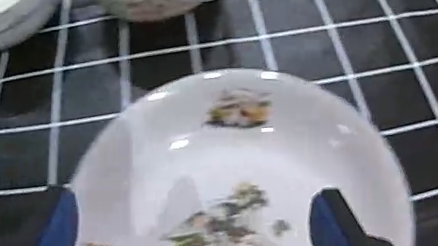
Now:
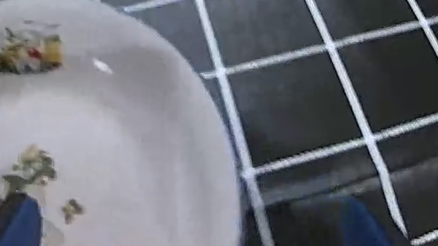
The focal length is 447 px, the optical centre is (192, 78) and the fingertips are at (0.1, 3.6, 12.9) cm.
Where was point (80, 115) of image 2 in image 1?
[285, 161]
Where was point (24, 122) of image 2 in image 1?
[237, 163]
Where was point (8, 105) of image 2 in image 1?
[221, 150]
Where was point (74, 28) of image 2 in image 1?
[283, 97]
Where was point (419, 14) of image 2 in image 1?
out of view
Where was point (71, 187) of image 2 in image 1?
[280, 212]
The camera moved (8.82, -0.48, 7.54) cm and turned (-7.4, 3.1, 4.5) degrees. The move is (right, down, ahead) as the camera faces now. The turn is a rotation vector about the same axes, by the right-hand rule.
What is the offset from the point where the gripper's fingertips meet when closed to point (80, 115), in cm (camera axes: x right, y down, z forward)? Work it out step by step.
Match in image 1: (285, 161)
Lens distortion: small
With the camera's turn undone = (285, 161) rotated by (7.4, -3.1, -4.5) degrees = (263, 95)
Disparity in x = 263 - 80 = 183 px
Pixels from centre = 263 - 192 = 71 px
Depth = (focal length · move right - pixels from centre · move ahead) / disparity = (447 · 8.82 - 71 · 7.54) / 183 = (3942.54 - 535.34) / 183 = 3407.2 / 183 = 18.6 cm
Right of the camera = (x - centre x) · depth / focal length = (80 - 192) · 18.6 / 447 = -4.7 cm
Down from the camera = (y - centre y) · depth / focal length = (115 - 78) · 18.6 / 447 = 1.5 cm
From the fingertips = (right, down, depth) - fingertips = (-4.7, 1.5, 18.6) - (0.1, 3.6, 12.9) = (-4.8, -2.1, 5.7) cm
Between the fingers? no
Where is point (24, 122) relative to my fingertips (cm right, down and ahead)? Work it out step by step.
Match in image 1: (237, 163)
Lens distortion: large, but it has little effect on this depth
With the camera's turn undone = (237, 163) rotated by (7.4, -3.1, -4.5) degrees = (216, 101)
Disparity in x = 216 - 24 = 192 px
Pixels from centre = 216 - 192 = 24 px
Depth = (focal length · move right - pixels from centre · move ahead) / disparity = (447 · 8.82 - 24 · 7.54) / 192 = (3942.54 - 180.96) / 192 = 3761.58 / 192 = 19.6 cm
Right of the camera ≈ -7.8 cm
Down from the camera ≈ 2.0 cm
From the fingertips = (right, down, depth) - fingertips = (-7.8, 2.0, 19.6) - (0.1, 3.6, 12.9) = (-7.9, -1.6, 6.7) cm
Between the fingers? no
